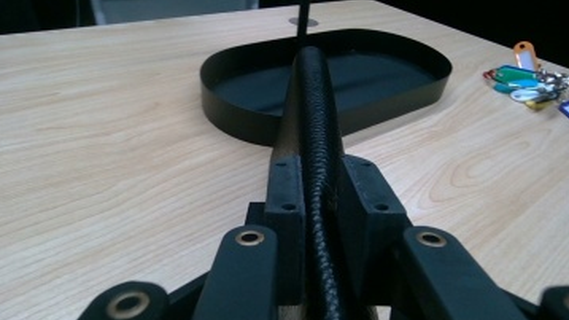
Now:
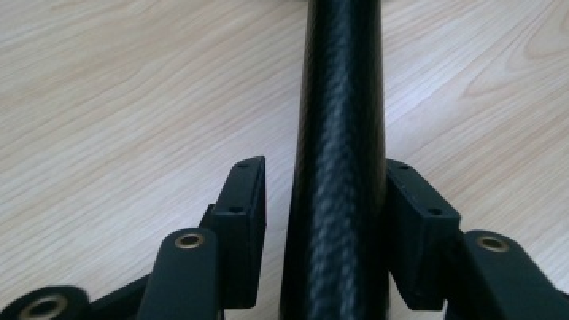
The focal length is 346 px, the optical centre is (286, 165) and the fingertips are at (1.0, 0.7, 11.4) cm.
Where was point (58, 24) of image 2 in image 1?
[40, 142]
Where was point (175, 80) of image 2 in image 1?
[147, 196]
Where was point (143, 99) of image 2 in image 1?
[114, 210]
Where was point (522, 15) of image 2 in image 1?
[423, 172]
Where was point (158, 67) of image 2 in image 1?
[131, 185]
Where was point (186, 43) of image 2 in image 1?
[160, 168]
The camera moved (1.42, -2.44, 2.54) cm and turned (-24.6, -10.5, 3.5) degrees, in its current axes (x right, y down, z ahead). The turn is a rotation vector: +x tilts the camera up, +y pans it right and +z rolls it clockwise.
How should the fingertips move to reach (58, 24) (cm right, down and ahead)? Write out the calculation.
In image 1: (40, 142)
Lens distortion: small
Without the rotation = (40, 142) rotated by (24.6, 10.5, -3.5) degrees = (99, 4)
Shift in x = 99 − 58 = 41 px
Pixels from centre = 99 − 286 = -187 px
Depth = (focal length × move right − pixels from centre × move ahead) ÷ shift = (346 × 1.42 − (-187) × 2.54) ÷ 41 = (491.32 − (-474.98)) ÷ 41 = 966.3 ÷ 41 = 23.6 cm
Right of the camera ≈ -15.8 cm
Down from the camera ≈ -9.7 cm
From the fingertips = (right, down, depth) − fingertips = (-15.8, -9.7, 23.6) − (1.0, 0.7, 11.4) = (-16.8, -10.4, 12.2) cm
Would the fingertips close on that exact spot? no
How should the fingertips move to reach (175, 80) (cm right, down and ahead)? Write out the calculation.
In image 1: (147, 196)
Lens distortion: small
Without the rotation = (147, 196) rotated by (24.6, 10.5, -3.5) degrees = (210, 52)
Shift in x = 210 − 175 = 35 px
Pixels from centre = 210 − 286 = -76 px
Depth = (focal length × move right − pixels from centre × move ahead) ÷ shift = (346 × 1.42 − (-76) × 2.54) ÷ 35 = (491.32 − (-193.04)) ÷ 35 = 684.36 ÷ 35 = 19.6 cm
Right of the camera = (x − centre x) × depth ÷ focal length = (175 − 286) × 19.6 ÷ 346 = -6.3 cm
Down from the camera = (y − centre y) × depth ÷ focal length = (80 − 165) × 19.6 ÷ 346 = -4.8 cm
From the fingertips = (right, down, depth) − fingertips = (-6.3, -4.8, 19.6) − (1.0, 0.7, 11.4) = (-7.3, -5.5, 8.2) cm
Would the fingertips close on that exact spot? no
